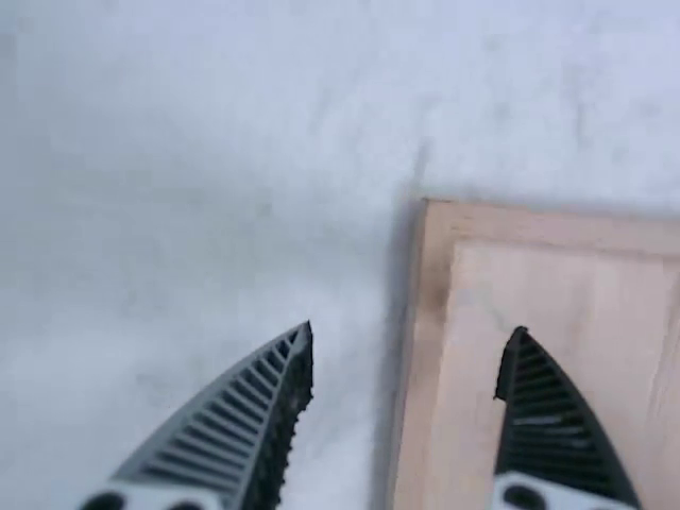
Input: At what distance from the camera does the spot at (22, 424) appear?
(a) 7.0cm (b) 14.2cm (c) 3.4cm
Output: b
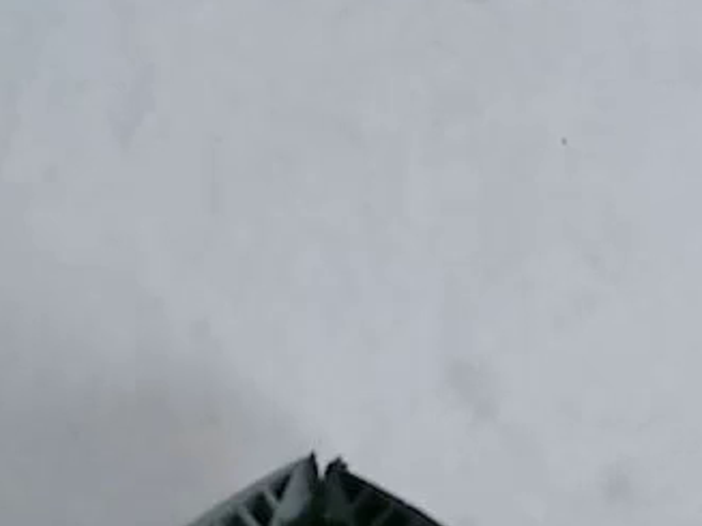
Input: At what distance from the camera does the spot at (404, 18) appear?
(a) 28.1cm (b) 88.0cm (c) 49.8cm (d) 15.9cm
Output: d
